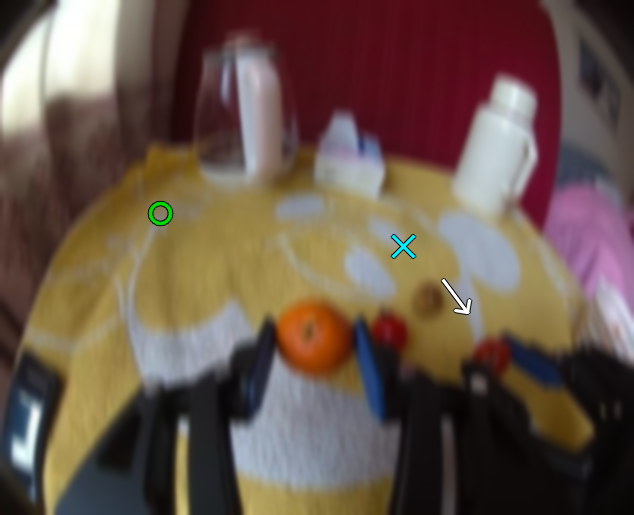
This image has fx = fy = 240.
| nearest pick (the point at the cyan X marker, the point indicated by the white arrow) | The point indicated by the white arrow. |
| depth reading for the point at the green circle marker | 227 millimetres. |
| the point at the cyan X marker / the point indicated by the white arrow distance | 92 millimetres. |
